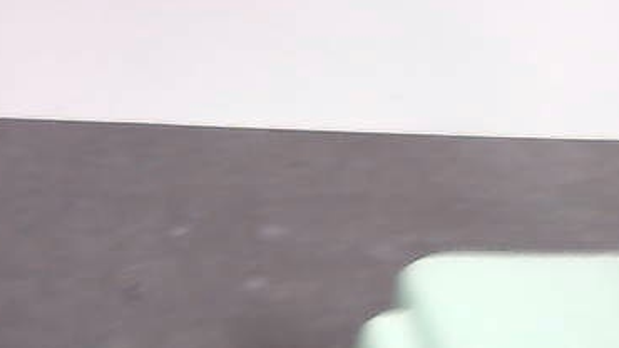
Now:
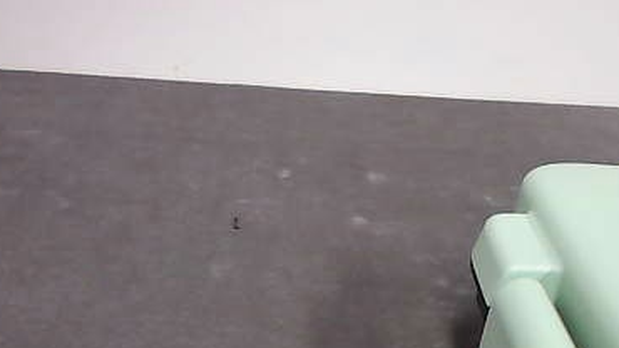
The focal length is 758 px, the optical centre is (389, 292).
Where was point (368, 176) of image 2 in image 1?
[264, 231]
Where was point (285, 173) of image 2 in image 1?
[179, 230]
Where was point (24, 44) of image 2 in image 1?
out of view
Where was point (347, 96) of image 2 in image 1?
[242, 133]
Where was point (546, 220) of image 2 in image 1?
[423, 321]
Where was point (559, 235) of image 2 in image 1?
[434, 341]
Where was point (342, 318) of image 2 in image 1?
out of view
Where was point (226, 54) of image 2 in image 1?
[116, 94]
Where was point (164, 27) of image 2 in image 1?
[50, 68]
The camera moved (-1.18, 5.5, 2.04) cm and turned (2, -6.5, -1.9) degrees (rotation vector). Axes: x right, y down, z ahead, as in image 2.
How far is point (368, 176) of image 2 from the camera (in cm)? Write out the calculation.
In image 1: (264, 231)
Lens distortion: small
With the camera's turn undone = (264, 231) rotated by (-2, 6.5, 1.9) degrees = (353, 256)
Disparity in y = 256 - 176 = 80 px
Pixels from centre = 256 - 292 = -36 px
Depth = (focal length * move down - pixels from centre * move ahead) / disparity = (758 * 5.5 - (-36) * 2.04) / 80 = (4169 - (-73.44)) / 80 = 4242.44 / 80 = 53.0 cm
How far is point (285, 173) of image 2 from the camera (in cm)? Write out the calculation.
In image 1: (179, 230)
Lens distortion: small
With the camera's turn undone = (179, 230) rotated by (-2, 6.5, 1.9) degrees = (271, 252)
Disparity in y = 252 - 173 = 79 px
Pixels from centre = 252 - 292 = -40 px
Depth = (focal length * move down - pixels from centre * move ahead) / disparity = (758 * 5.5 - (-40) * 2.04) / 79 = (4169 - (-81.6)) / 79 = 4250.6 / 79 = 53.8 cm
